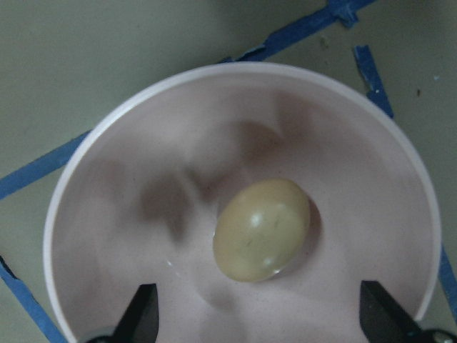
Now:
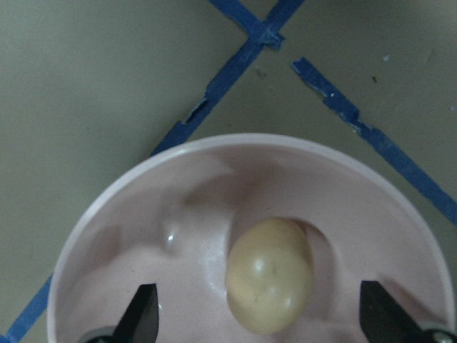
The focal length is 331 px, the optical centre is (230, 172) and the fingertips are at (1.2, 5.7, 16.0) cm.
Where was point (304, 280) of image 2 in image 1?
[296, 243]
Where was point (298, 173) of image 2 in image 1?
[324, 142]
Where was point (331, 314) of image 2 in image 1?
[297, 285]
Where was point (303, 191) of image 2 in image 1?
[320, 165]
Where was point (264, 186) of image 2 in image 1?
[285, 150]
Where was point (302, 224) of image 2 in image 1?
[306, 195]
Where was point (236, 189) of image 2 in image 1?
[258, 143]
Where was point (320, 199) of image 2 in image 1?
[334, 177]
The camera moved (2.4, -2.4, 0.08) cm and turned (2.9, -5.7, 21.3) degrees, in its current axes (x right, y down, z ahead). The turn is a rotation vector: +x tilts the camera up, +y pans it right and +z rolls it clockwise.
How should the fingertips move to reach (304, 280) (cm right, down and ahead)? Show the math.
Same point in image 1: (296, 243)
Lens distortion: small
With the camera's turn undone = (296, 243) rotated by (-2.9, 5.7, -21.3) degrees = (357, 226)
Parallax in y = 226 - 280 = -54 px
Pixels from centre = 226 - 172 = 54 px
Depth = (focal length · move down - pixels from centre · move ahead) / parallax = (331 · (-2.4) - 54 · 0.08) / (-54) = (-794.4 - 4.32) / (-54) = -798.72 / (-54) = 14.8 cm
Right of the camera = (x - centre x) · depth / focal length = (304 - 230) · 14.8 / 331 = 3.3 cm
Down from the camera = (y - centre y) · depth / focal length = (280 - 172) · 14.8 / 331 = 4.8 cm
Offset = (right, down, depth) - fingertips = (3.3, 4.8, 14.8) - (1.2, 5.7, 16.0) = (2.1, -0.9, -1.2) cm
Would closing now pinch that exact spot? maybe
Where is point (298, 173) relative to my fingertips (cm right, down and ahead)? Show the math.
Same point in image 1: (324, 142)
Lens distortion: small
With the camera's turn undone = (324, 142) rotated by (-2.9, 5.7, -21.3) degrees = (344, 119)
Parallax in y = 119 - 173 = -54 px
Pixels from centre = 119 - 172 = -53 px
Depth = (focal length · move down - pixels from centre · move ahead) / parallax = (331 · (-2.4) - (-53) · 0.08) / (-54) = (-794.4 - (-4.24)) / (-54) = -790.16 / (-54) = 14.6 cm
Right of the camera = (x - centre x) · depth / focal length = (298 - 230) · 14.6 / 331 = 3.0 cm
Down from the camera = (y - centre y) · depth / focal length = (173 - 172) · 14.6 / 331 = 0.0 cm
Offset = (right, down, depth) - fingertips = (3.0, 0.0, 14.6) - (1.2, 5.7, 16.0) = (1.8, -5.7, -1.4) cm
Would closing now pinch that exact spot? no
